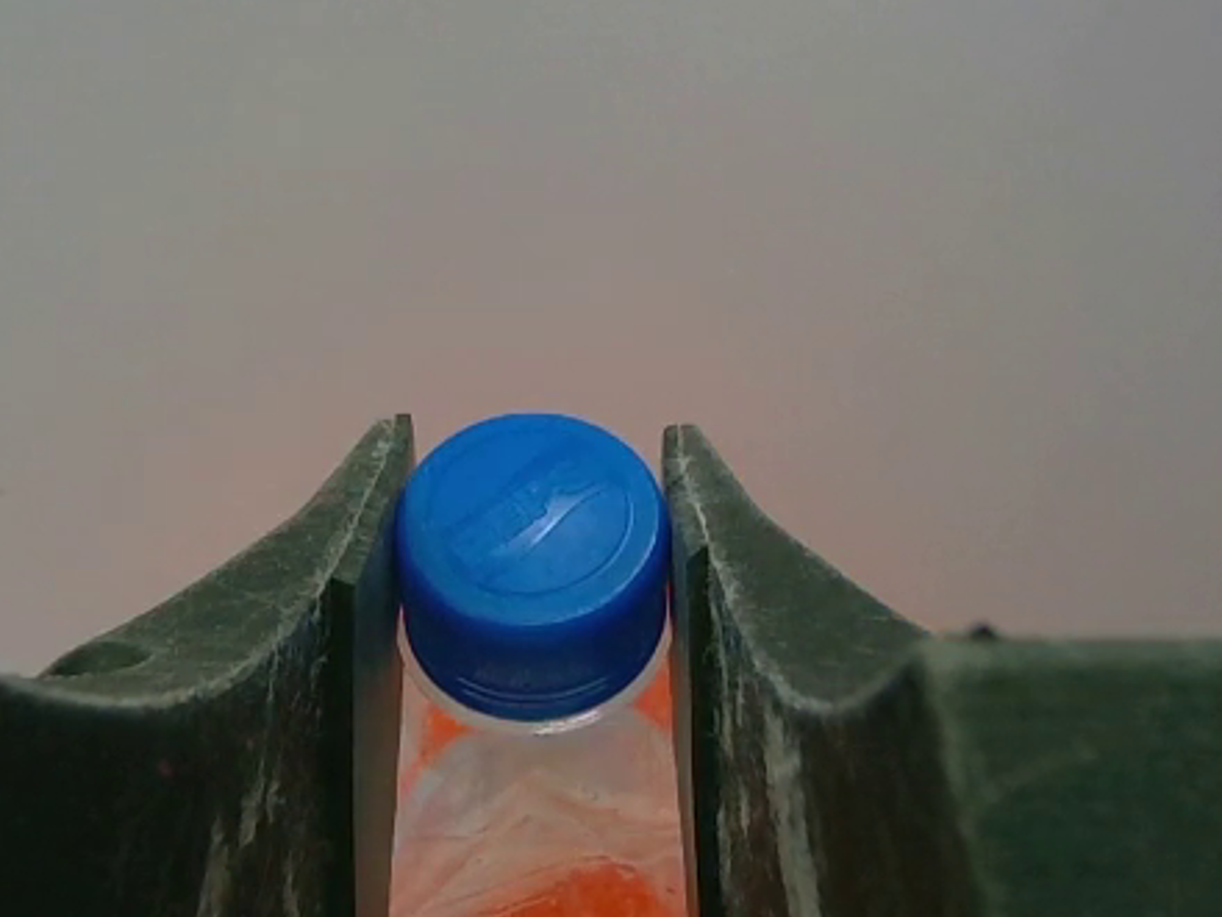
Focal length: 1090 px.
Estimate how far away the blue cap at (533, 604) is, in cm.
12.8
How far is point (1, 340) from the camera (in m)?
0.446
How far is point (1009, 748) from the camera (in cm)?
3.5
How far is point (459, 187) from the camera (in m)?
0.468
